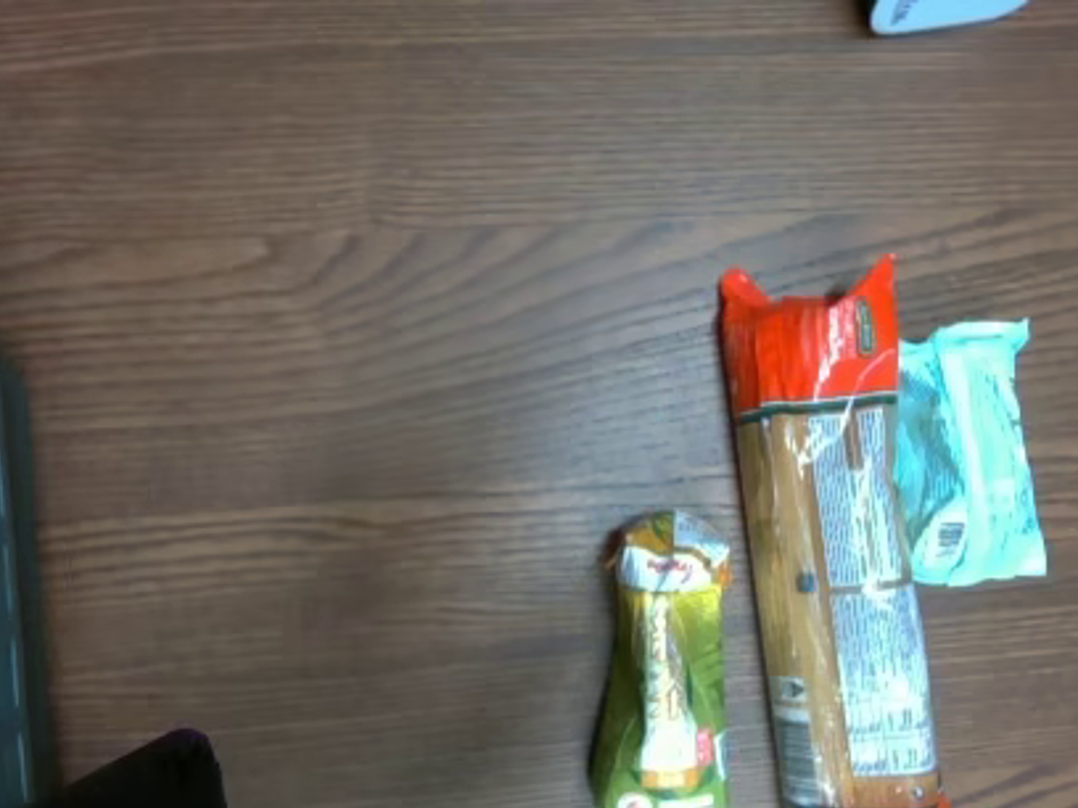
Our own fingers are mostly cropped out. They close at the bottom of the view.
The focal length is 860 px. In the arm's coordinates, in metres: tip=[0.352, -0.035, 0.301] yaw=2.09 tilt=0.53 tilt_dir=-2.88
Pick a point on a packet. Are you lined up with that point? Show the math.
Packet: pixel (809, 347)
Spot straight below the gripper: (557, 587)
Gap right in the image ≈ 0.105 m
Gap up in the image ≈ 0.107 m
Image right, in the arm's axes = (cos(yaw), sin(yaw)) = (cos(2.09), sin(2.09)) = (-0.496, 0.868)
Image up, in the arm's axes = (-sin(yaw), cos(yaw)) = (-0.868, -0.496)
Move = gap right · image right + gap up · image up = 0.105 · (-0.496, 0.868) + 0.107 · (-0.868, -0.496) = (-0.145, 0.038) m
New position = tip + move = (0.352, -0.035) + (-0.145, 0.038) = (0.207, 0.003) m
Length of the move = √((-0.145)² + 0.038²) = 0.150 m
Lined up (within 0.02 m)? 0.150 ≥ 0.02, so no
